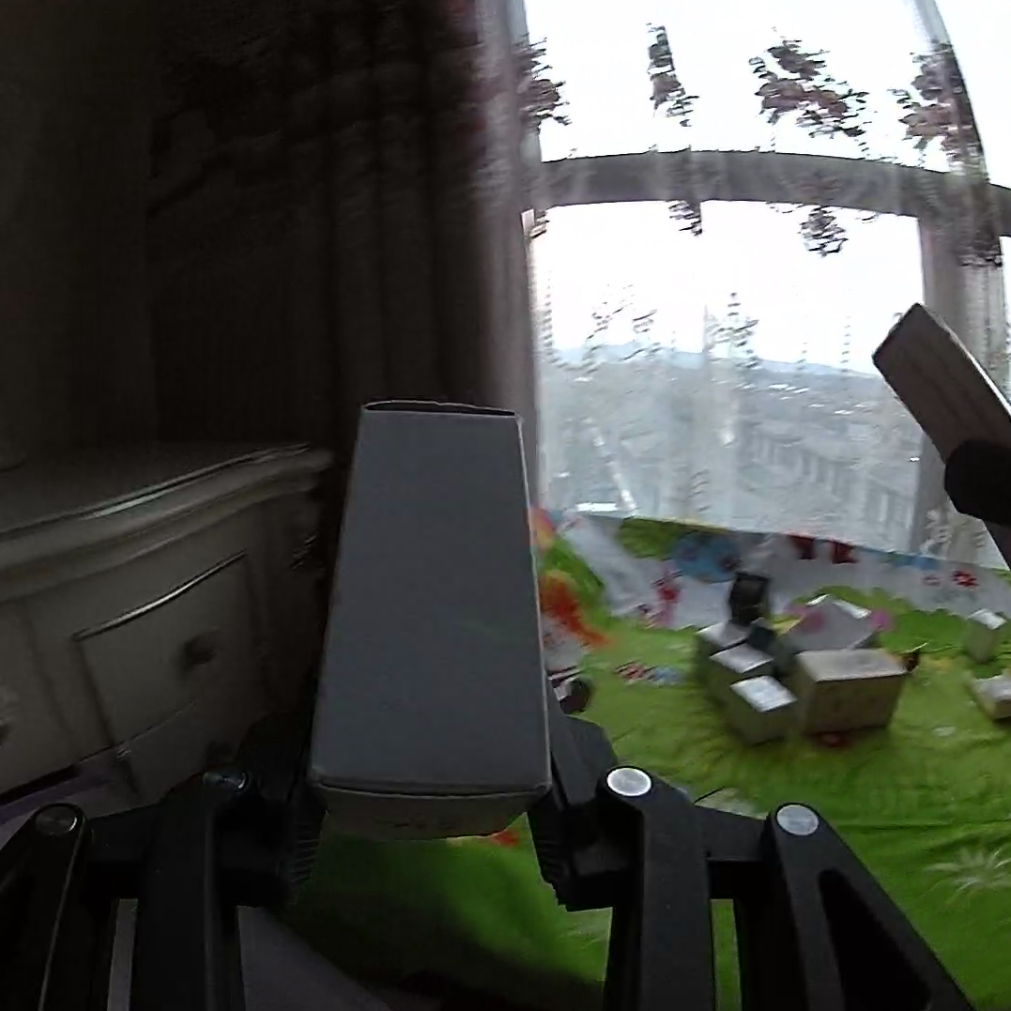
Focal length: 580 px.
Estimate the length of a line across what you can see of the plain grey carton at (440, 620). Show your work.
True span: about 3.3 cm
Edge pixels: (329, 620), (539, 620)
Apparent span = 539 - 329 = 210 px
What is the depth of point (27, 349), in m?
0.713
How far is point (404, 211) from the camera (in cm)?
57.1
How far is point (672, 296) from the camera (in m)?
0.709
